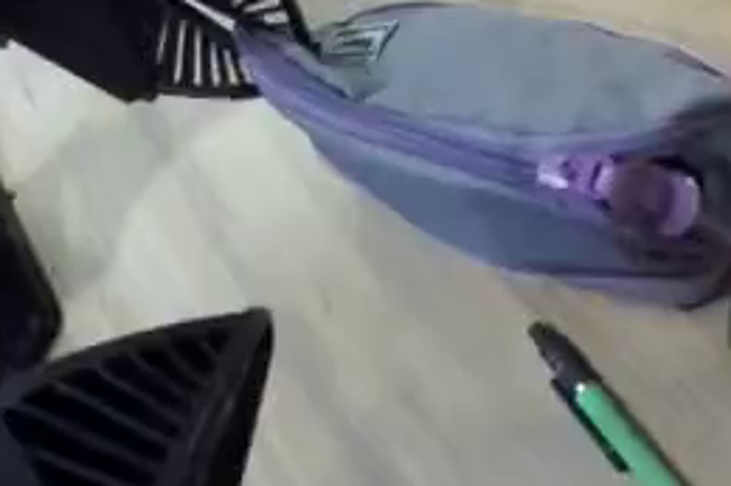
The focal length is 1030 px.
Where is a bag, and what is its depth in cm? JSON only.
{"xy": [563, 144], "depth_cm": 28.6}
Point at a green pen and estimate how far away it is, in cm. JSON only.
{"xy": [580, 386], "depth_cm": 36.9}
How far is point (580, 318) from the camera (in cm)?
38.2
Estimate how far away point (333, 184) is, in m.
0.485
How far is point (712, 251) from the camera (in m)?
0.310
